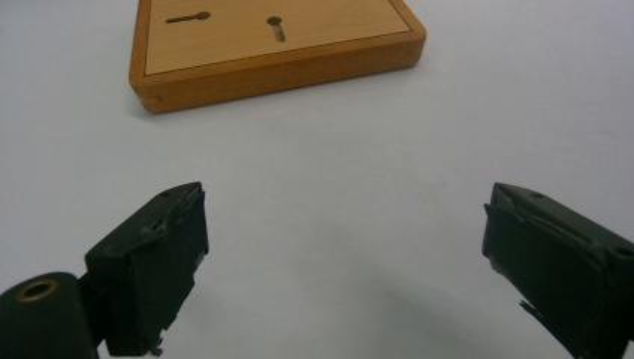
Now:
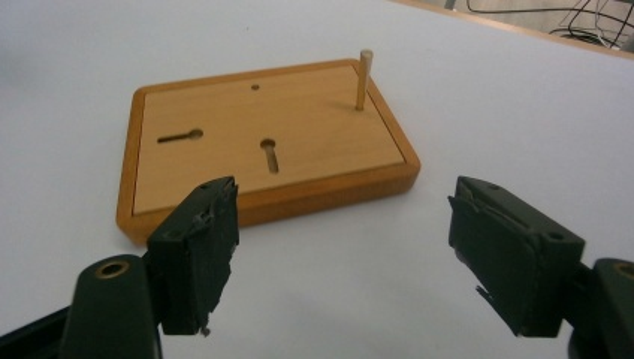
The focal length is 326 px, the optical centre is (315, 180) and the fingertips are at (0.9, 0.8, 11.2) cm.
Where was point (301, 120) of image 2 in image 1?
[307, 2]
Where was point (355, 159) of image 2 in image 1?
[360, 29]
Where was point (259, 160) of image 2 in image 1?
[266, 33]
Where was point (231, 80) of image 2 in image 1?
out of view
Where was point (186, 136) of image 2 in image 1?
[194, 17]
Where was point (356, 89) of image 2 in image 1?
out of view
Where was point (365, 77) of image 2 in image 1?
out of view
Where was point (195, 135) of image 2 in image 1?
[202, 16]
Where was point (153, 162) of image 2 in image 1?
[162, 37]
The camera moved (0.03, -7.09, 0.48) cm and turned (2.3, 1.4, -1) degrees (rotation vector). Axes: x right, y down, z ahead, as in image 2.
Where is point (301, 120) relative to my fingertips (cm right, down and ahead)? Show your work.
In image 1: (307, 2)
Lens distortion: small
With the camera's turn undone = (307, 2) rotated by (-2.3, -1.4, 1) degrees = (302, 18)
Disparity in y = 18 − 120 = -102 px
Pixels from centre = 18 − 180 = -162 px
Depth = (focal length × move down − pixels from centre × move ahead) ÷ disparity = (326 × (-7.09) − (-162) × 0.48) ÷ (-102) = (-2311.34 − (-77.76)) ÷ (-102) = -2233.58 ÷ (-102) = 21.9 cm
Right of the camera = (x − centre x) × depth ÷ focal length = (301 − 315) × 21.9 ÷ 326 = -0.9 cm
Down from the camera = (y − centre y) × depth ÷ focal length = (120 − 180) × 21.9 ÷ 326 = -4.0 cm
Offset = (right, down, depth) − fingertips = (-0.9, -4.0, 21.9) − (0.9, 0.8, 11.2) = (-1.8, -4.8, 10.7) cm
Between the fingers? no
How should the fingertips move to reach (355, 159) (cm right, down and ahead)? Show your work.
In image 1: (360, 29)
Lens distortion: small
With the camera's turn undone = (360, 29) rotated by (-2.3, -1.4, 1) degrees = (354, 46)
Disparity in y = 46 − 159 = -113 px
Pixels from centre = 46 − 180 = -134 px
Depth = (focal length × move down − pixels from centre × move ahead) ÷ disparity = (326 × (-7.09) − (-134) × 0.48) ÷ (-113) = (-2311.34 − (-64.32)) ÷ (-113) = -2247.02 ÷ (-113) = 19.9 cm
Right of the camera = (x − centre x) × depth ÷ focal length = (355 − 315) × 19.9 ÷ 326 = 2.4 cm
Down from the camera = (y − centre y) × depth ÷ focal length = (159 − 180) × 19.9 ÷ 326 = -1.3 cm
Offset = (right, down, depth) − fingertips = (2.4, -1.3, 19.9) − (0.9, 0.8, 11.2) = (1.5, -2.1, 8.7) cm
Between the fingers? no
